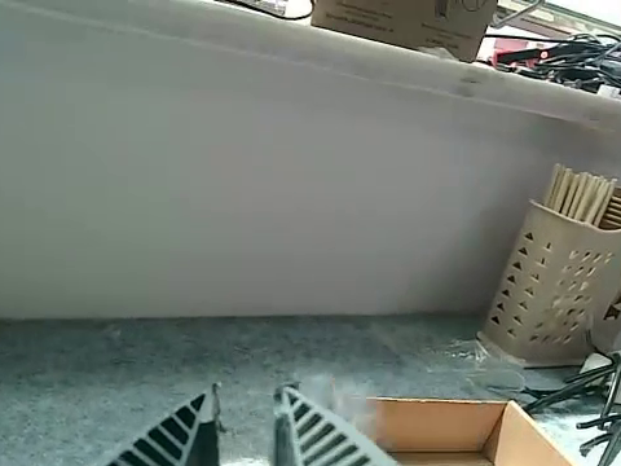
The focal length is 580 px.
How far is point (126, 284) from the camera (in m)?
0.520
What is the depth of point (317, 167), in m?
0.534
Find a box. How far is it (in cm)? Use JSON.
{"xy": [452, 25], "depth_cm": 55.5}
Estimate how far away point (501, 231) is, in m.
0.662
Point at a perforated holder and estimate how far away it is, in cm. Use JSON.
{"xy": [572, 277], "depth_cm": 57.0}
